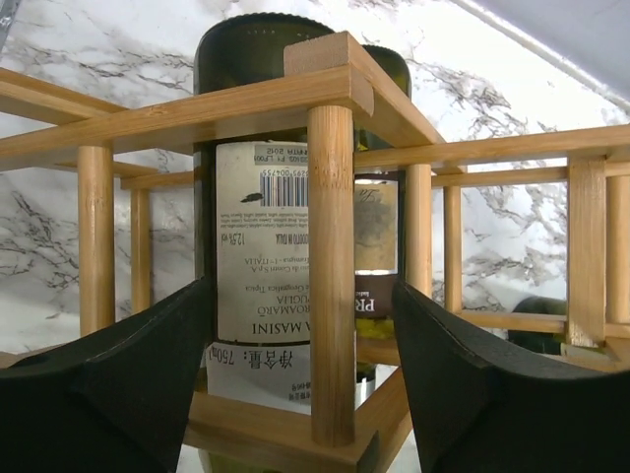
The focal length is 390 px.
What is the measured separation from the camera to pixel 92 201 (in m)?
0.144

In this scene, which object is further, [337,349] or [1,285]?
[1,285]

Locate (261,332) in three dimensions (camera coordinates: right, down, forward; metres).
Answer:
(-0.022, 0.036, 0.151)

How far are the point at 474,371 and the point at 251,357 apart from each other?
3.89 inches

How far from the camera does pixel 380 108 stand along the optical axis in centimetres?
13.3

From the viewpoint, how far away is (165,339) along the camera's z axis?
0.347 feet

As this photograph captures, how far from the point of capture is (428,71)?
38.7cm

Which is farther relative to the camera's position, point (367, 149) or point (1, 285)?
point (1, 285)

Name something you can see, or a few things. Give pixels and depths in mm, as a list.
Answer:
- rack post (331, 256): 109 mm

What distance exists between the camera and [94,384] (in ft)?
0.237

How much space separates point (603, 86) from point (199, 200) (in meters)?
0.530

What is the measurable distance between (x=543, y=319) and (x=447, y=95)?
9.60 inches

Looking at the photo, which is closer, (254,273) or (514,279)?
(254,273)

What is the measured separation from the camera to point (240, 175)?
5.96 inches

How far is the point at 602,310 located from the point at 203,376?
0.240m

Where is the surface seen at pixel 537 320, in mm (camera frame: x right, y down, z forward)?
(152, 55, 264)

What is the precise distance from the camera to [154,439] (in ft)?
0.324

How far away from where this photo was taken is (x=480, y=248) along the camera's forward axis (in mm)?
408
